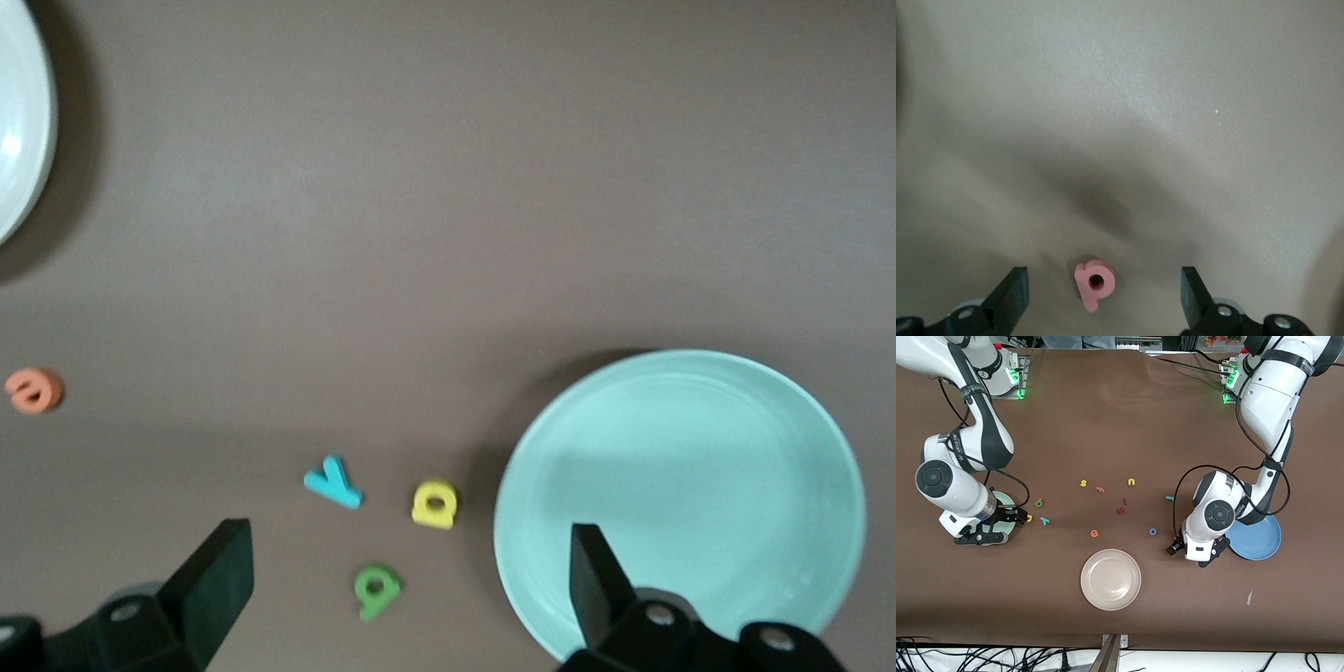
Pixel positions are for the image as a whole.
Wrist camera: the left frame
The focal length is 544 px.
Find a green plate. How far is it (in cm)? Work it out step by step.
Pixel: (672, 491)
Edge pixels: (495, 518), (861, 479)
Size in pixels = √((861 - 495)² + (518 - 479)²) = 368 px
True size ≈ 19.5 cm
Depth = focal length × true size / size in pixels = 544 × 19.5 / 368 = 28.8 cm
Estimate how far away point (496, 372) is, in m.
0.309
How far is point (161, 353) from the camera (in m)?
0.314
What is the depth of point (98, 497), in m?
0.327
